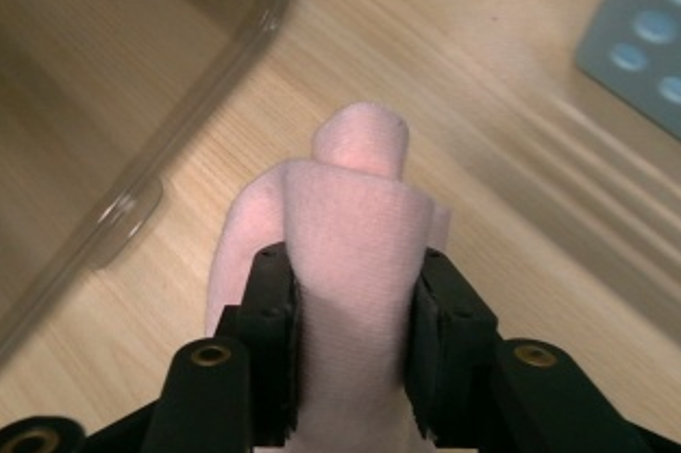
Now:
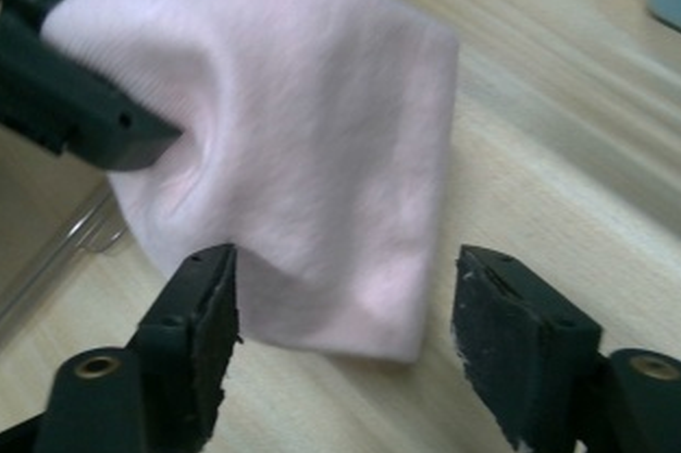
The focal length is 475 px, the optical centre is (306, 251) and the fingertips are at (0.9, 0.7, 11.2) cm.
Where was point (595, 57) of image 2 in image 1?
[529, 103]
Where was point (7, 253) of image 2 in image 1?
[15, 266]
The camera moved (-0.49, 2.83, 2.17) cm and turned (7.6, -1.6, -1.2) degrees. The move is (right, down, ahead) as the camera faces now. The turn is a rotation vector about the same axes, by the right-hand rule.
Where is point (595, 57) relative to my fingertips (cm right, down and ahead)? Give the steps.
In image 1: (529, 103)
Lens distortion: small
Corrected for the turn = (529, 103) rotated by (-7.6, 1.6, 1.2) degrees = (541, 173)
Parallax in y = 173 − 57 = 116 px
Pixels from centre = 173 − 251 = -78 px
Depth = (focal length × move down − pixels from centre × move ahead) / parallax = (475 × 2.83 − (-78) × 2.17) / 116 = (1344.25 − (-169.26)) / 116 = 1513.51 / 116 = 13.0 cm
Right of the camera = (x − centre x) × depth / focal length = (595 − 306) × 13.0 / 475 = 7.9 cm
Down from the camera = (y − centre y) × depth / focal length = (57 − 251) × 13.0 / 475 = -5.3 cm
Offset = (right, down, depth) − fingertips = (7.9, -5.3, 13.0) − (0.9, 0.7, 11.2) = (7.0, -6.0, 1.8) cm
Would the fingertips close on that exact spot? no
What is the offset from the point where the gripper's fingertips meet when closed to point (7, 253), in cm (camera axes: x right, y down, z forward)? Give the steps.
In image 1: (15, 266)
Lens distortion: small
Corrected for the turn = (15, 266) rotated by (-7.6, 1.6, 1.2) degrees = (29, 323)
Parallax in y = 323 − 253 = 70 px
Pixels from centre = 323 − 251 = 72 px
Depth = (focal length × move down − pixels from centre × move ahead) / parallax = (475 × 2.83 − 72 × 2.17) / 70 = (1344.25 − 156.24) / 70 = 1188.01 / 70 = 17.0 cm
Right of the camera = (x − centre x) × depth / focal length = (7 − 306) × 17.0 / 475 = -10.7 cm
Down from the camera = (y − centre y) × depth / focal length = (253 − 251) × 17.0 / 475 = 0.1 cm
Offset = (right, down, depth) − fingertips = (-10.7, 0.1, 17.0) − (0.9, 0.7, 11.2) = (-11.6, -0.6, 5.8) cm
Would the fingertips close on that exact spot? no
